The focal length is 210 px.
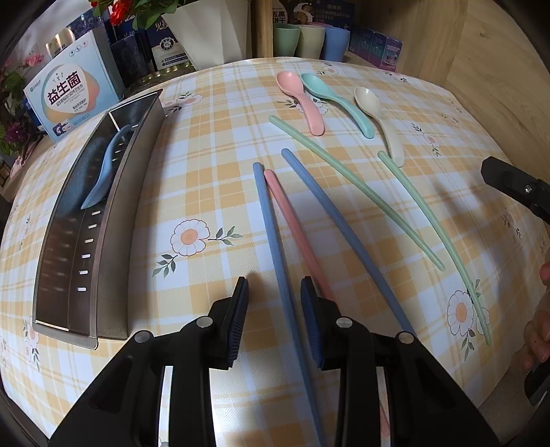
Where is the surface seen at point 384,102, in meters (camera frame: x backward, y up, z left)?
(-0.257, 0.199, -0.174)

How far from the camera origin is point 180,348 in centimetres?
5.7

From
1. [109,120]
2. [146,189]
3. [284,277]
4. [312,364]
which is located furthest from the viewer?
[109,120]

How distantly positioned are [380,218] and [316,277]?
0.240 ft

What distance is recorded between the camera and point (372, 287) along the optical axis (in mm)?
128

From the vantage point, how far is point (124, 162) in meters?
0.13

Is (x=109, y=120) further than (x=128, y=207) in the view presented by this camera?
Yes

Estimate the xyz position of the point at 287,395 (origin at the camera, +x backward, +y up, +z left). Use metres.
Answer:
(-0.097, -0.099, -0.008)

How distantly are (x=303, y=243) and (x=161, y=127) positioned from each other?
228 mm

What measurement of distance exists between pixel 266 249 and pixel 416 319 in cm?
12.0

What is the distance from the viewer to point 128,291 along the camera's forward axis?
0.12 m

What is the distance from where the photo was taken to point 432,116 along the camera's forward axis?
0.841 feet

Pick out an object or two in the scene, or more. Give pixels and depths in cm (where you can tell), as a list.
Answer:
- blue spoon (105, 169): 16.8 cm
- boxed product (69, 100)
- steel utensil tray (113, 213): 11.7 cm

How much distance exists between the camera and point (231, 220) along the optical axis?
153mm

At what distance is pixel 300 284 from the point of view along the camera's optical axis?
0.412 ft

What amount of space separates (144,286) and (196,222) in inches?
2.47

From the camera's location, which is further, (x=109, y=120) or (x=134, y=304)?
(x=109, y=120)

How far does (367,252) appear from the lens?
0.459 ft
